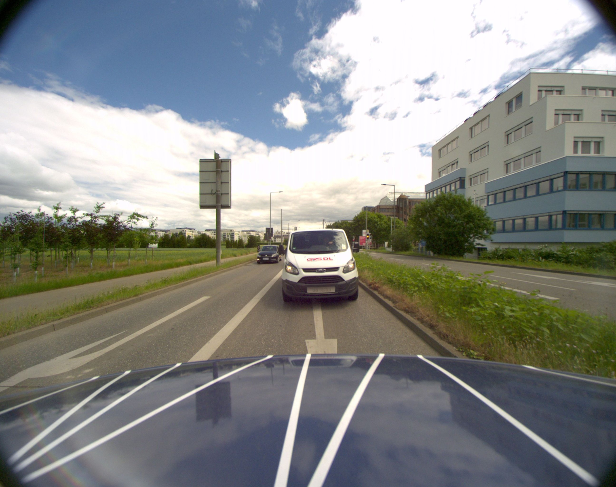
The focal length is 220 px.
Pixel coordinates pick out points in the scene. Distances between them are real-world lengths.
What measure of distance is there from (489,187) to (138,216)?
4203cm

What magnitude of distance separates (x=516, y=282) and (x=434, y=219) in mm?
13711

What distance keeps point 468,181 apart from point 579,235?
16088 millimetres

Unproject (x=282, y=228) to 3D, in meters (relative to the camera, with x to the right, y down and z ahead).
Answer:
(-7.36, -4.91, 60.23)

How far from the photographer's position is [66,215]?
21.7m

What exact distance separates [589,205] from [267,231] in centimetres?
3695

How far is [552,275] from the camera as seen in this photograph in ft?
33.4

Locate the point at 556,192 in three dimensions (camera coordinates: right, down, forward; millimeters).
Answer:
(24095, -5229, 21050)

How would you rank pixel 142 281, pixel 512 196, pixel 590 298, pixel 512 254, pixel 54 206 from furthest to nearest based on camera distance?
pixel 512 196, pixel 54 206, pixel 512 254, pixel 142 281, pixel 590 298

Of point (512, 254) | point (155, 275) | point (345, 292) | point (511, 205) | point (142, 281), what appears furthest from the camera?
point (511, 205)

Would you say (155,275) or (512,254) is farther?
(512,254)

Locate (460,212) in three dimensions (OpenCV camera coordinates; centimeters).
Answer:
(1395, -307, 1993)

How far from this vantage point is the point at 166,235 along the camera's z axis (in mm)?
72811

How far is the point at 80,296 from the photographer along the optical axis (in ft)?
30.3

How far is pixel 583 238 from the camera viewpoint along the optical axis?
20.3 m

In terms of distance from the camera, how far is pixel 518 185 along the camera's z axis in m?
24.7

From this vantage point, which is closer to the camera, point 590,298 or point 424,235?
point 590,298

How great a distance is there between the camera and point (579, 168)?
20096mm

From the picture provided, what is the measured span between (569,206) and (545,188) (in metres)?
8.50

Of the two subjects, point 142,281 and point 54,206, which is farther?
point 54,206

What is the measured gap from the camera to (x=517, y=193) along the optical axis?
95.1ft

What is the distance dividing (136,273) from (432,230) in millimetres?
24413

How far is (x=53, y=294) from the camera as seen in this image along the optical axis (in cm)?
975
